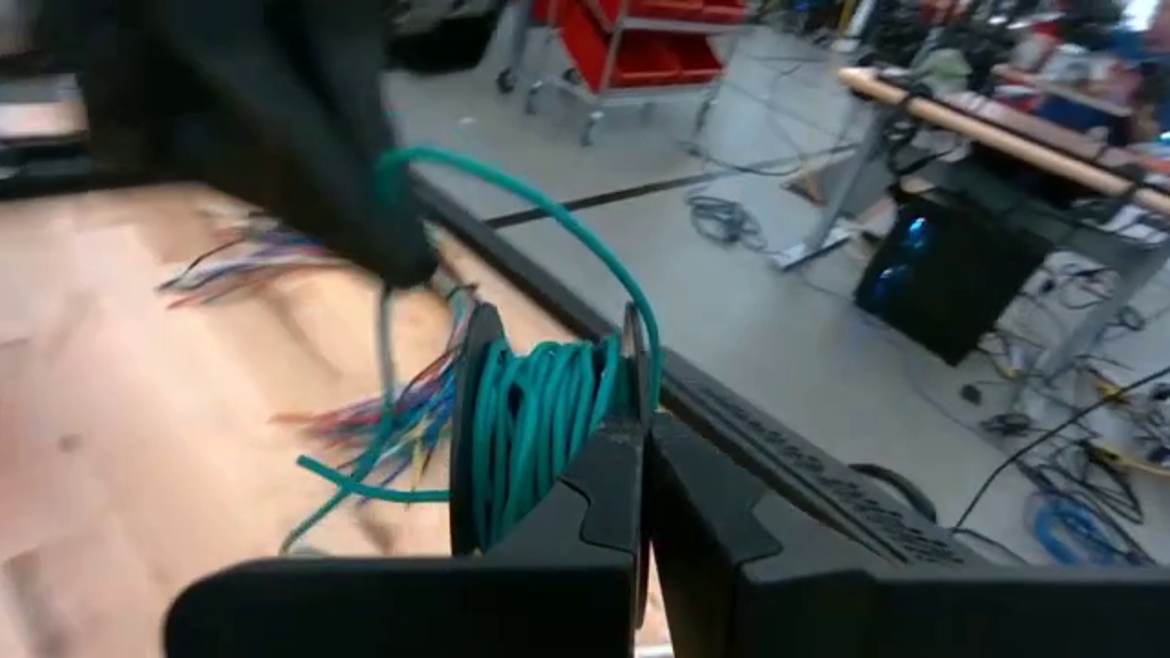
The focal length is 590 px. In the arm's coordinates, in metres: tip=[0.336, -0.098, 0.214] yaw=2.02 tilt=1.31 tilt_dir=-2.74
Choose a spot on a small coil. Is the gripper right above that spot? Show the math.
Small coil: pixel (540, 430)
Where the gripper would land: below the picture
Offset right in the picture ≈ -0.019 m
Offset up in the picture ≈ -0.001 m
Picture right, in the arm's axes = (cos(yaw), sin(yaw)) = (cos(2.02), sin(2.02)) = (-0.434, 0.901)
Picture up, in the arm's axes = (-sin(yaw), cos(yaw)) = (-0.901, -0.434)
Move = offset right · picture right + offset up · picture up = -0.019 · (-0.434, 0.901) + (-0.001) · (-0.901, -0.434) = (0.009, -0.017) m
New position = tip + move = (0.336, -0.098) + (0.009, -0.017) = (0.345, -0.115) m
Length of the move = √(0.009² + (-0.017)²) = 0.019 m
Lined up (within 0.02 m)? 0.019 < 0.02, so yes
